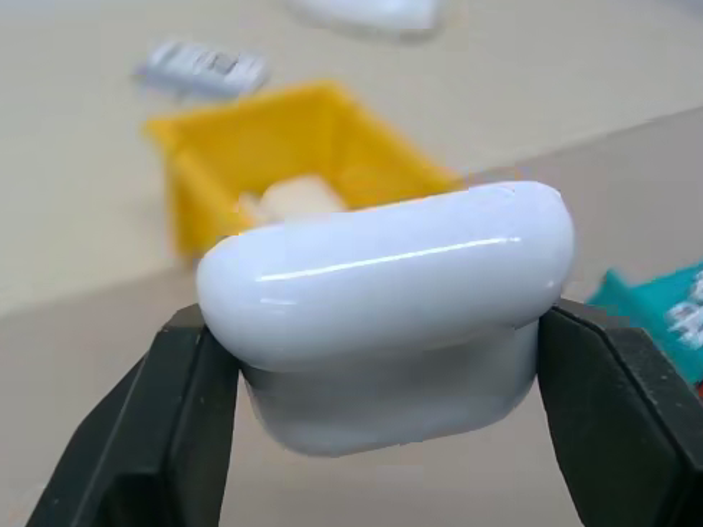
Query: How far apart, point to point, are the spot at [381, 341] and the spot at [168, 250]?
[1] 16cm
[2] 39cm
[3] 25cm
[4] 63cm
Result: 3
Query: please estimate depth for the spot at [381, 341]
[1] 11cm
[2] 8cm
Result: 2
Query: is the white case located at [388, 303] closer than 5.2cm to the camera
[1] No
[2] Yes
Result: 1
Query: In this picture, how far from the camera is the spot at [516, 306]?
[1] 11cm
[2] 8cm
Result: 2
Query: what depth is the spot at [669, 461] at
[1] 4cm
[2] 2cm
[3] 6cm
[4] 1cm
Result: 3
